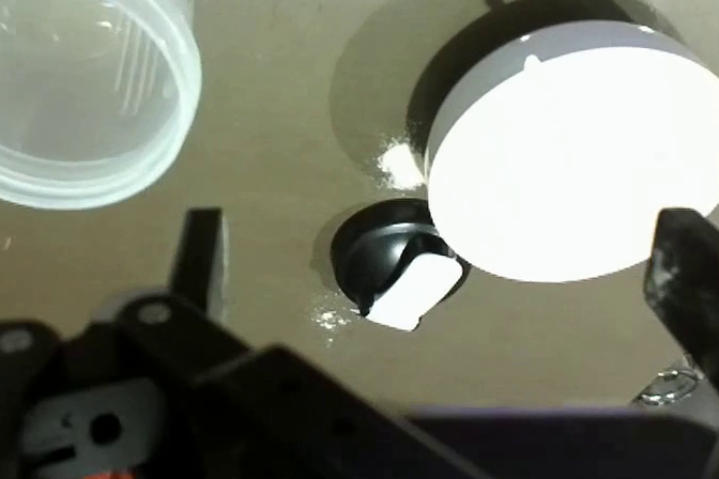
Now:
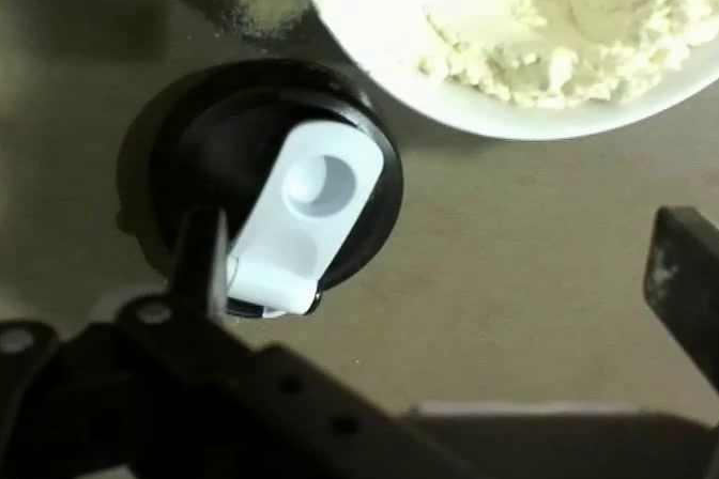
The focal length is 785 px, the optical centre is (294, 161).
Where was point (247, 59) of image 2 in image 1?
[394, 198]
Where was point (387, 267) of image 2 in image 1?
[456, 296]
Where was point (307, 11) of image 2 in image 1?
hidden
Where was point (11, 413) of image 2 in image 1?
on the gripper
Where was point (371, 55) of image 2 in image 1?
[464, 247]
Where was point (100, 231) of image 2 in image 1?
[298, 270]
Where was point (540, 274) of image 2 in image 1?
[547, 304]
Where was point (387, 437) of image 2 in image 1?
on the gripper
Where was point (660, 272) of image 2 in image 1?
on the gripper
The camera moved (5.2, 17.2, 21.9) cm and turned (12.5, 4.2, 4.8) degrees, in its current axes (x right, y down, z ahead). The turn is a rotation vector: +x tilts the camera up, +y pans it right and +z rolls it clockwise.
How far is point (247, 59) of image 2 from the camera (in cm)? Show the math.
Same point in image 1: (394, 198)
Lens distortion: small
With the camera's turn undone = (394, 198) rotated by (-12.5, -4.2, -4.8) degrees = (348, 367)
Parallax in y = 367 − 59 = 308 px
Pixels from centre = 367 − 161 = 206 px
Depth = (focal length × move down − pixels from centre × move ahead) ÷ parallax = (785 × 17.2 − 206 × 21.9) ÷ 308 = (13502 − 4511.4) ÷ 308 = 8990.6 ÷ 308 = 29.2 cm
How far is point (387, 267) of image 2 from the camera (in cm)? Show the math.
Same point in image 1: (456, 296)
Lens distortion: small
With the camera's turn undone = (456, 296) rotated by (-12.5, -4.2, -4.8) degrees = (423, 466)
Parallax in y = 466 − 267 = 199 px
Pixels from centre = 466 − 161 = 305 px
Depth = (focal length × move down − pixels from centre × move ahead) ÷ parallax = (785 × 17.2 − 305 × 21.9) ÷ 199 = (13502 − 6679.5) ÷ 199 = 6822.5 ÷ 199 = 34.3 cm
